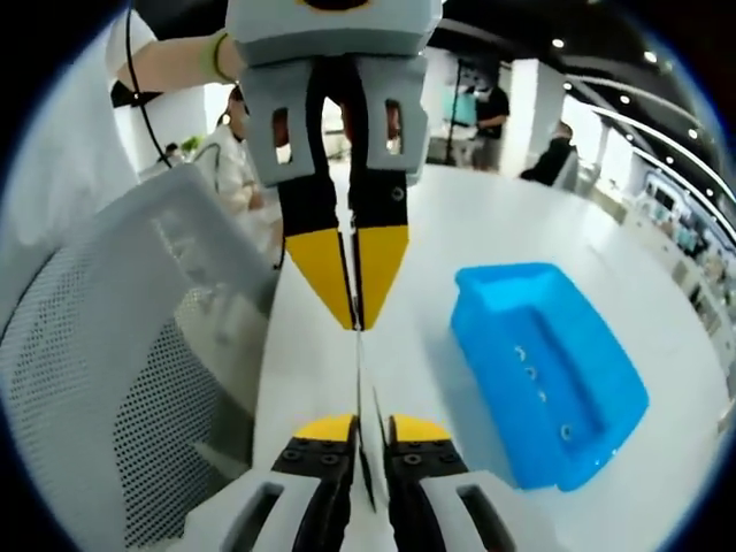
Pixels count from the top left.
[request] How far is the tweezers at pixel x=359, y=392 from where the picture was taken?
[reply] In camera coordinates, the tweezers at pixel x=359, y=392 have a depth of 157 mm.
[request] Which is farther away in this picture, the point at x=383, y=297 or the point at x=466, y=430?
[reply] Looking at the point at x=383, y=297 and the point at x=466, y=430, the one further back is the point at x=466, y=430.
[request] what depth is the point at x=335, y=435 at
[reply] The depth at the point at x=335, y=435 is 81 mm.
